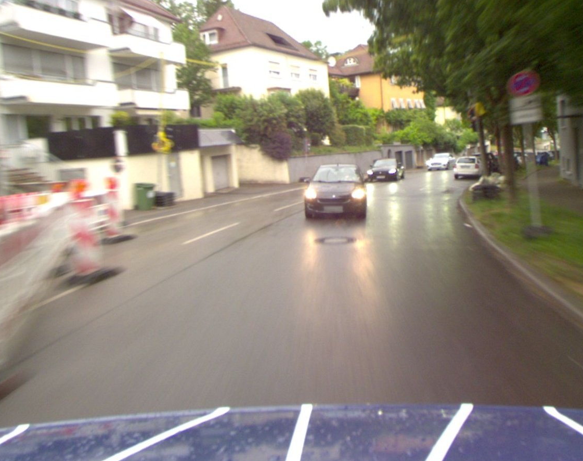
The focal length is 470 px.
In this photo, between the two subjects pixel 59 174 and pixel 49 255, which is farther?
pixel 59 174

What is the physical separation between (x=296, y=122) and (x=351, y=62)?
32.6 m

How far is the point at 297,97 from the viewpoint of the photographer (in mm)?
34816

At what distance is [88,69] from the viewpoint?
2223 centimetres

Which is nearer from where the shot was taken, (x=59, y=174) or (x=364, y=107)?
(x=59, y=174)

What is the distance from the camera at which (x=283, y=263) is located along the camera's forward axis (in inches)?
316

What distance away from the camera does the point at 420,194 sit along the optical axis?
20.8m

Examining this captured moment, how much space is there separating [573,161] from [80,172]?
64.0ft

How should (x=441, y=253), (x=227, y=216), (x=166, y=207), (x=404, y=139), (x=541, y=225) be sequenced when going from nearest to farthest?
(x=441, y=253) → (x=541, y=225) → (x=227, y=216) → (x=166, y=207) → (x=404, y=139)

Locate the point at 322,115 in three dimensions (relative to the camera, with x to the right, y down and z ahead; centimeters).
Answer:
(245, -873, 3523)

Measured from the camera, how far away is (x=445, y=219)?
1272 centimetres

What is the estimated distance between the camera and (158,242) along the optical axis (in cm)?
1106

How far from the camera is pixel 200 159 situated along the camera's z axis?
73.5 ft

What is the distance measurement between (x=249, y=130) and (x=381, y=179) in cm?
941

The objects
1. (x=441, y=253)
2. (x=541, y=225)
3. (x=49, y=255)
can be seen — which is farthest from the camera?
(x=541, y=225)

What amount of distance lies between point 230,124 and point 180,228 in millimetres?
19966

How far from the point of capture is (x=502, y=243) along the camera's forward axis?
858 centimetres

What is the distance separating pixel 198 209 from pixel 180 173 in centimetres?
322

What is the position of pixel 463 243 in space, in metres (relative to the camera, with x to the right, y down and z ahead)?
(3.38, 0.23, 9.24)

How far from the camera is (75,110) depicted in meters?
21.7

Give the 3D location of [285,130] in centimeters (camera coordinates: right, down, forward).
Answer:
(-35, -671, 3105)

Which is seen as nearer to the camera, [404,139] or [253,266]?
[253,266]

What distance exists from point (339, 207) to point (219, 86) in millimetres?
28008
